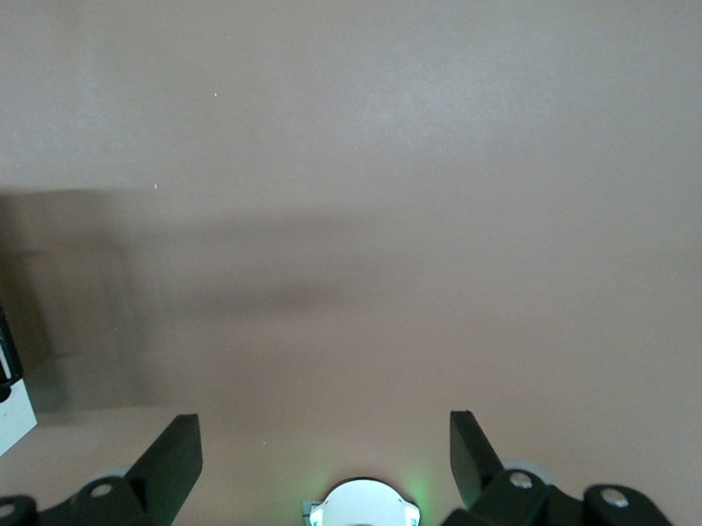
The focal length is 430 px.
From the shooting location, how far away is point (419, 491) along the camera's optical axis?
0.720m

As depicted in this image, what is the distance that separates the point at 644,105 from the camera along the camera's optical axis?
547 millimetres

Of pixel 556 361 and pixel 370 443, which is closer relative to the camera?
pixel 556 361

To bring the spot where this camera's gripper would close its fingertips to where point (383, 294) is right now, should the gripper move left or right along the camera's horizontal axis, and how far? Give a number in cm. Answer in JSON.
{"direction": "right", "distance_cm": 5.4}

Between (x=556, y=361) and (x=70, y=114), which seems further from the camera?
(x=556, y=361)

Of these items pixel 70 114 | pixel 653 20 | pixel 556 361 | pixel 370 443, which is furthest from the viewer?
pixel 370 443

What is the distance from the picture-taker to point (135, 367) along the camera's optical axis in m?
0.675

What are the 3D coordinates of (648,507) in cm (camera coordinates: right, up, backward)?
(6.5, -5.4, -9.3)

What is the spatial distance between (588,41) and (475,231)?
275mm

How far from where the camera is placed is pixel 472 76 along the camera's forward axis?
21.45 inches

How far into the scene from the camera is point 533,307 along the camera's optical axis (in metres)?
0.625

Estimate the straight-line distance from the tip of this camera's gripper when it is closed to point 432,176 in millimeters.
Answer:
469

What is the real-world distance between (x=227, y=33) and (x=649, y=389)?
802 millimetres

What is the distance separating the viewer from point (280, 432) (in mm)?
697

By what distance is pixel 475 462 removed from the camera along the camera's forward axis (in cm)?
11.6

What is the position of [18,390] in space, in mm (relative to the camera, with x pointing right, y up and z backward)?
(-413, -155, -518)

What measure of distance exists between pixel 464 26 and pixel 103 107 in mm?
489

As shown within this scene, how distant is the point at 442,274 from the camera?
61.7cm

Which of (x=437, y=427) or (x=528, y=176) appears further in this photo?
(x=437, y=427)

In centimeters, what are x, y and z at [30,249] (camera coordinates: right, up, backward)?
(-48.3, 2.3, -62.8)

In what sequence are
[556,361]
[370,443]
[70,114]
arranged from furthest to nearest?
[370,443], [556,361], [70,114]

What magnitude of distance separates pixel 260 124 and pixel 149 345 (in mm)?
384

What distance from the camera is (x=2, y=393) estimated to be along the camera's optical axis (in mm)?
497

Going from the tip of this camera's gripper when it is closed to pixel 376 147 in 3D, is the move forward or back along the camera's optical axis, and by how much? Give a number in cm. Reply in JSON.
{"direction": "forward", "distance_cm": 40.9}

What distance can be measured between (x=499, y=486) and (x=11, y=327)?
2.636ft

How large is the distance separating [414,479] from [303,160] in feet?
1.805

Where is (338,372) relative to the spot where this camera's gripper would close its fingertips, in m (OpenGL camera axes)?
(-0.013, -0.108, -0.500)
